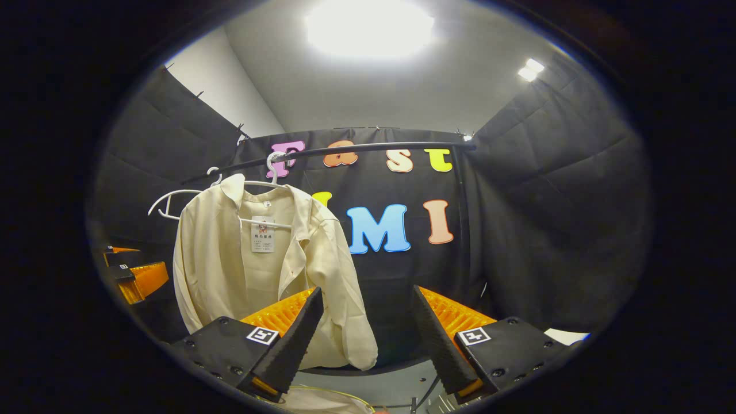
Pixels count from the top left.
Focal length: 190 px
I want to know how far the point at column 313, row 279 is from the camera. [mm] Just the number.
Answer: 397
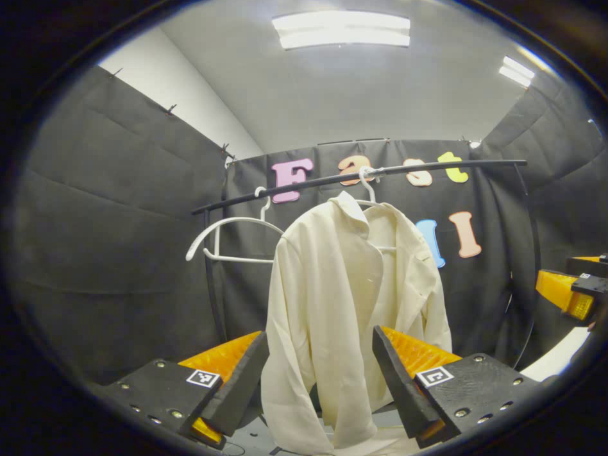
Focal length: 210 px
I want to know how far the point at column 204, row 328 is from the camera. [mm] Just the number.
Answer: 849
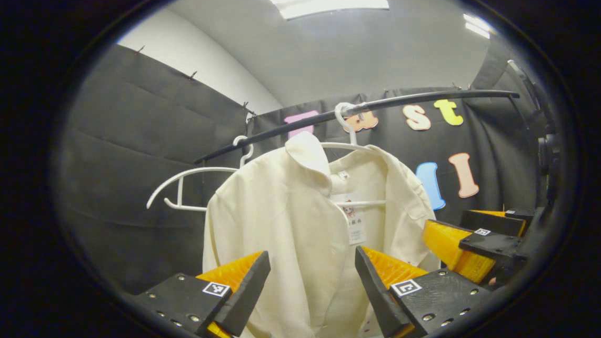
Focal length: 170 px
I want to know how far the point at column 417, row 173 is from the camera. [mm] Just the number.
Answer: 736
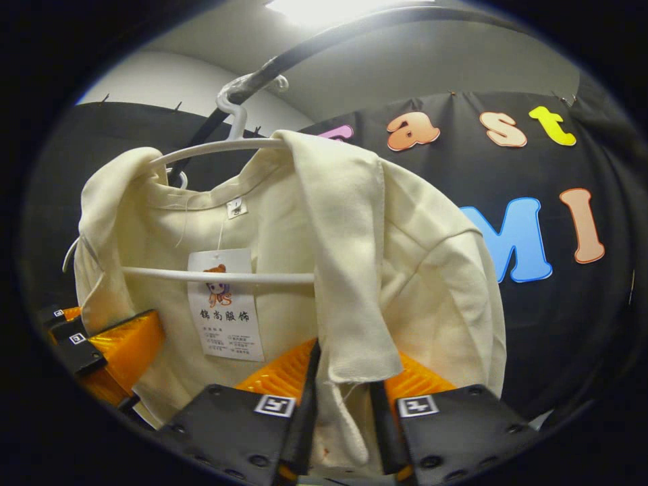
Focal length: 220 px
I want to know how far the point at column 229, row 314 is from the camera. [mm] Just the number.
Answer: 129
